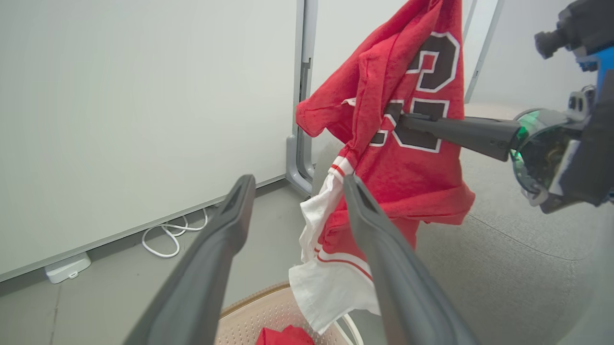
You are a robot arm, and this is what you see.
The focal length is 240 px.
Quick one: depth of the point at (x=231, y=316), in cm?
The depth is 40.1 centimetres.
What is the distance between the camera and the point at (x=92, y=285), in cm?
About 56.2 centimetres.
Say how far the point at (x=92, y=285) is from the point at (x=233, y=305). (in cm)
I'd say 45.4 centimetres.
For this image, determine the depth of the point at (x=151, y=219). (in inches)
The depth is 26.1 inches.
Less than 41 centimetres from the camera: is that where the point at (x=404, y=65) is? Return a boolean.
true
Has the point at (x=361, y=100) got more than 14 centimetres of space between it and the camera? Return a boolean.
true
